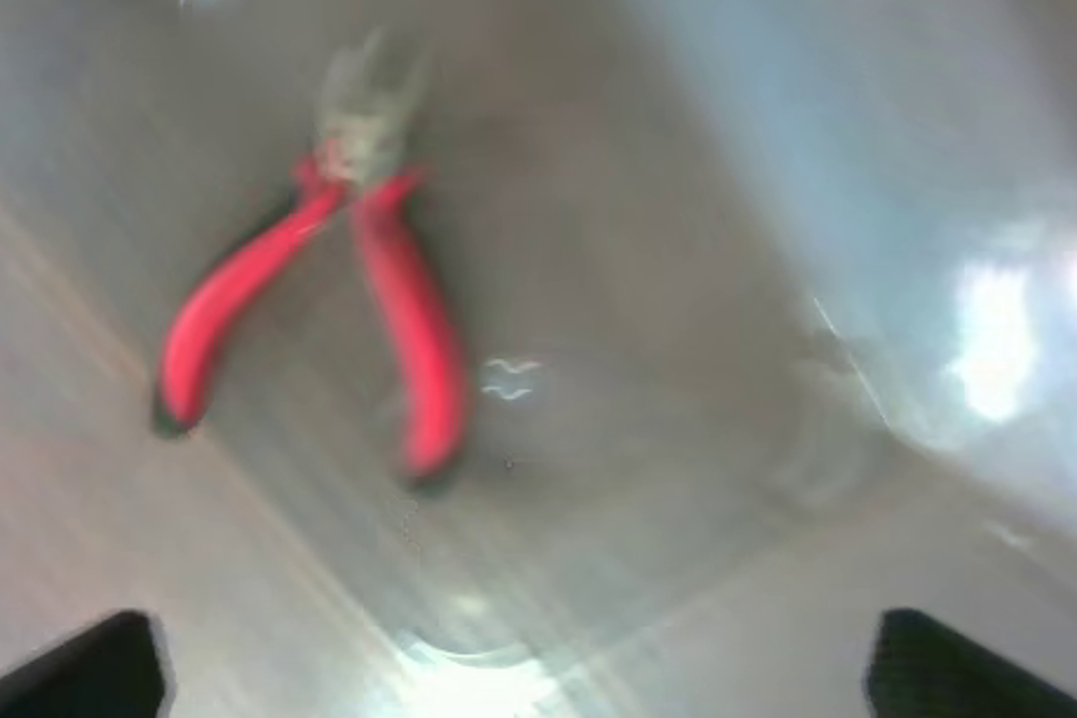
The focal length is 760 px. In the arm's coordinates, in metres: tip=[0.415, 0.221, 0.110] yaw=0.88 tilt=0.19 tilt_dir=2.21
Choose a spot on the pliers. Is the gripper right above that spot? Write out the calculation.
Pliers: pixel (355, 177)
Going straight down, the gripper lands at: (489, 389)
Error right in the picture ≈ -0.034 m
Error up in the picture ≈ 0.057 m
Picture right, in the arm's axes = (cos(yaw), sin(yaw)) = (cos(0.88), sin(0.88)) = (0.637, 0.771)
Picture up, in the arm's axes = (-sin(yaw), cos(yaw)) = (-0.771, 0.637)
Move = error right * picture right + error up * picture up = -0.034 * (0.637, 0.771) + 0.057 * (-0.771, 0.637) = (-0.066, 0.010) m
New position = tip + move = (0.415, 0.221) + (-0.066, 0.010) = (0.349, 0.231) m
Length of the move = sqrt((-0.066)^2 + 0.010^2) = 0.067 m
Lined up (within 0.02 m)? 0.067 >= 0.02, so no
